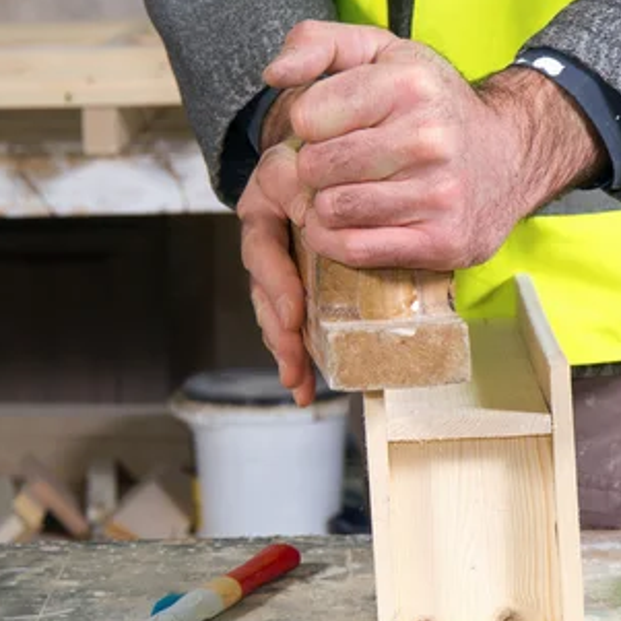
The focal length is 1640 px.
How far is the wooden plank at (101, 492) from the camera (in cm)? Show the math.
Opposite edges: (99, 458), (99, 525)
True span ≈ 14.4 cm
Span in the image = 525 - 458 = 67 px
Depth = focal length × true span / span in the image = 1640 × 14.4 / 67 = 352.5 cm
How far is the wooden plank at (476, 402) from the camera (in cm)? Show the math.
Opposite edges: (383, 398), (545, 399)
True span ≈ 11.9 cm
Span in the image = √((545 - 383)² + (399 - 398)²) = 162 px
Depth = focal length × true span / span in the image = 1640 × 11.9 / 162 = 120.5 cm
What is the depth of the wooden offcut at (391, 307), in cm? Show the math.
Opposite edges: (304, 329), (467, 329)
True span ≈ 11.2 cm
Span in the image = 467 - 304 = 163 px
Depth = focal length × true span / span in the image = 1640 × 11.2 / 163 = 112.7 cm
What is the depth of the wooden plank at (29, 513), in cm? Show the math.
Opposite edges: (17, 492), (42, 528)
True span ≈ 9.0 cm
Span in the image = √((42 - 17)² + (528 - 492)²) = 44 px
Depth = focal length × true span / span in the image = 1640 × 9.0 / 44 = 335.5 cm
